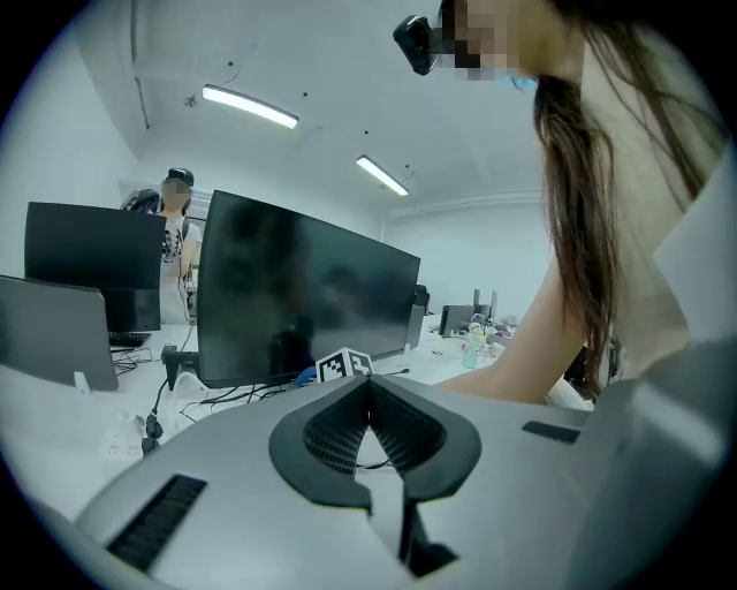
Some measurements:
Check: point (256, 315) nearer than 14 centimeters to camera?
No.
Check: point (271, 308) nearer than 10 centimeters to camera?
No.
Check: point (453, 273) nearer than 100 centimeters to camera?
No.
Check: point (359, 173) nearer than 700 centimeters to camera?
Yes.
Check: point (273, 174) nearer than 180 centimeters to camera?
No.
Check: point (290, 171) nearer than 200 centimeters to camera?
No.
